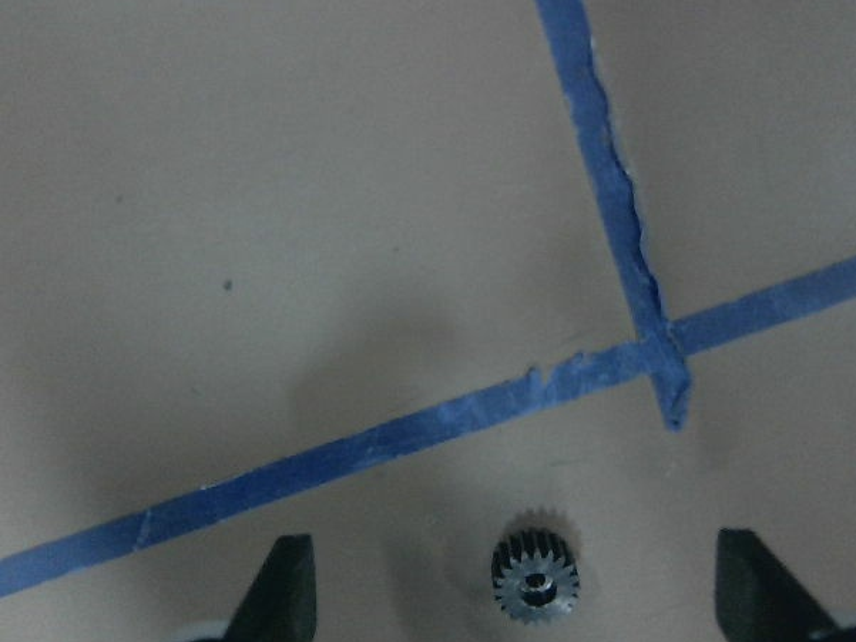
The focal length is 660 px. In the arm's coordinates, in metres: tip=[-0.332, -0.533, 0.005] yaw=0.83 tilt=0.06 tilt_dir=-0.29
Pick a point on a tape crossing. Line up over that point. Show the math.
Tape crossing: pixel (658, 355)
Where the gripper would land: (506, 520)
Offset right in the image ≈ 0.038 m
Offset up in the image ≈ 0.044 m
Image right, in the arm's axes = (cos(yaw), sin(yaw)) = (cos(0.83), sin(0.83)) = (0.675, 0.738)
Image up, in the arm's axes = (-sin(yaw), cos(yaw)) = (-0.738, 0.675)
Move = offset right * image right + offset up * image up = 0.038 * (0.675, 0.738) + 0.044 * (-0.738, 0.675) = (-0.007, 0.058) m
Target = tip + move = (-0.332, -0.533) + (-0.007, 0.058) = (-0.339, -0.475) m
Distance to move = sqrt((-0.007)^2 + 0.058^2) = 0.058 m
Lined up before moving (within 0.02 m)? 0.058 >= 0.02, so no
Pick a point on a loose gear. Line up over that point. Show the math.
Loose gear: pixel (534, 582)
Where the gripper would land: (506, 520)
Offset right in the image ≈ 0.006 m
Offset up in the image ≈ -0.014 m
Image right, in the arm's axes = (cos(yaw), sin(yaw)) = (cos(0.83), sin(0.83)) = (0.675, 0.738)
Image up, in the arm's axes = (-sin(yaw), cos(yaw)) = (-0.738, 0.675)
Move = offset right * image right + offset up * image up = 0.006 * (0.675, 0.738) + (-0.014) * (-0.738, 0.675) = (0.014, -0.005) m
Target = tip + move = (-0.332, -0.533) + (0.014, -0.005) = (-0.318, -0.538) m
Distance to move = sqrt(0.014^2 + (-0.005)^2) = 0.015 m
Lined up before moving (within 0.02 m)? 0.015 < 0.02, so yes
